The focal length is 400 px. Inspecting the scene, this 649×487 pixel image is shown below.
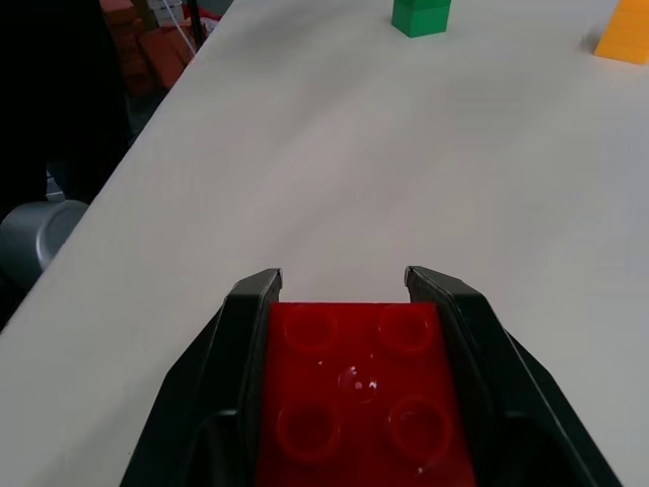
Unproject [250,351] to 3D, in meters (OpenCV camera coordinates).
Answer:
(-0.011, 0.017, 0.064)

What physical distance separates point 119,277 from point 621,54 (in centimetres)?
33.1

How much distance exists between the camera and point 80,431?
0.115 meters

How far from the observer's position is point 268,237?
0.166 m

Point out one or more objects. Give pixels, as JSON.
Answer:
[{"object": "green cube", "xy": [422, 15]}]

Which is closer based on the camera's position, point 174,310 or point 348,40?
point 174,310

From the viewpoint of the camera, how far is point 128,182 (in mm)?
193

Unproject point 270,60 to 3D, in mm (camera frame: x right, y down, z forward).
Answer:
(-35, -129, 283)

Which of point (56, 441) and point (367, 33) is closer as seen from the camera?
point (56, 441)

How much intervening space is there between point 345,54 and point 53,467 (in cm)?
28.1

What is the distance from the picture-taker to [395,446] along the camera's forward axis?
0.061 meters

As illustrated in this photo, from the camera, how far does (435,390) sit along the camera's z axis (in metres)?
0.068

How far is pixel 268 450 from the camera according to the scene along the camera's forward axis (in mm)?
62

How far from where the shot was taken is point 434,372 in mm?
69

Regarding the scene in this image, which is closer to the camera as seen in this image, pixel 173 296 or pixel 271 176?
pixel 173 296

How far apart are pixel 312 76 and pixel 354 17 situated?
0.112 m

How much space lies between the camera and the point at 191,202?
0.183 m
